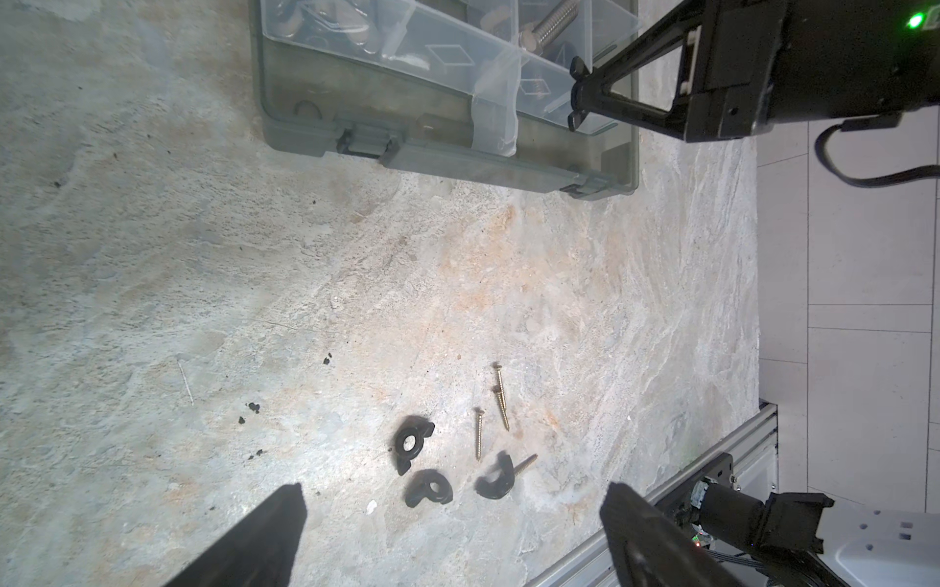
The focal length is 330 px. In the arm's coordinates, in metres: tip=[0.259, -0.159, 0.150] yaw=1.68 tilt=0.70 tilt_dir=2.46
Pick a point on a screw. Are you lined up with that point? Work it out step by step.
Screw: pixel (501, 398)
Going straight down, the gripper lands at: (338, 398)
Offset right in the picture ≈ 0.136 m
Offset up in the picture ≈ -0.016 m
Picture right, in the arm's axes = (cos(yaw), sin(yaw)) = (cos(1.68), sin(1.68)) = (-0.109, 0.994)
Picture up, in the arm's axes = (-sin(yaw), cos(yaw)) = (-0.994, -0.109)
Move = offset right × picture right + offset up × picture up = 0.136 × (-0.109, 0.994) + (-0.016) × (-0.994, -0.109) = (0.001, 0.137) m
Target = tip + move = (0.259, -0.159) + (0.001, 0.137) = (0.260, -0.022) m
Distance to move = √(0.001² + 0.137²) = 0.137 m
Lined up (within 0.02 m)? 0.137 ≥ 0.02, so no
